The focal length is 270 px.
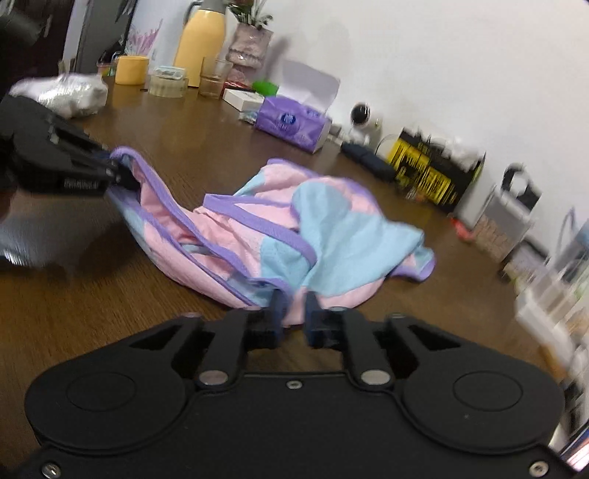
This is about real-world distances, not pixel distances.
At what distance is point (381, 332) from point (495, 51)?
705 mm

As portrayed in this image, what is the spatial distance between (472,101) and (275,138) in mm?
470

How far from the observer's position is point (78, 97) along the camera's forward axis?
0.300 meters

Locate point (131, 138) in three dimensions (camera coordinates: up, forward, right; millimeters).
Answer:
(135, 332, -239)

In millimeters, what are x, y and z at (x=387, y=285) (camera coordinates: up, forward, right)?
(-57, 273, 97)

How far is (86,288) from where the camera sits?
148mm

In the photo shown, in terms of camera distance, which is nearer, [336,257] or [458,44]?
[336,257]

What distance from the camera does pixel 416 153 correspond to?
54.3cm

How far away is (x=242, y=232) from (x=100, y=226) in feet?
0.429

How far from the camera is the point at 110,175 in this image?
0.502 feet

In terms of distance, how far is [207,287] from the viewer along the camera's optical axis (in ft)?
0.539

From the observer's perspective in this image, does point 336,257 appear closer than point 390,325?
No

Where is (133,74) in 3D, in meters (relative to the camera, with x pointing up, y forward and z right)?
(0.418, 0.549, -0.434)

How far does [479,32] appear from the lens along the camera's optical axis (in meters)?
0.407

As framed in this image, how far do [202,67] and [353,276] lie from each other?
64.0 cm

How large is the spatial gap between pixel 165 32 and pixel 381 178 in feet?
5.483

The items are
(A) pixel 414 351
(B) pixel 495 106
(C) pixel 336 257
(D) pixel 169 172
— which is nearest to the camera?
(A) pixel 414 351

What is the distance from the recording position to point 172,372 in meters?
0.053

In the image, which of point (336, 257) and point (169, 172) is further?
point (169, 172)

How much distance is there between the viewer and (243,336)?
0.076 m

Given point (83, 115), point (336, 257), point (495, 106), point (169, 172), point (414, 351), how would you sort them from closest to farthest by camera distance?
point (414, 351) → point (336, 257) → point (169, 172) → point (83, 115) → point (495, 106)

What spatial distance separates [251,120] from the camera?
0.537 m

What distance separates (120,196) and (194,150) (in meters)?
0.199
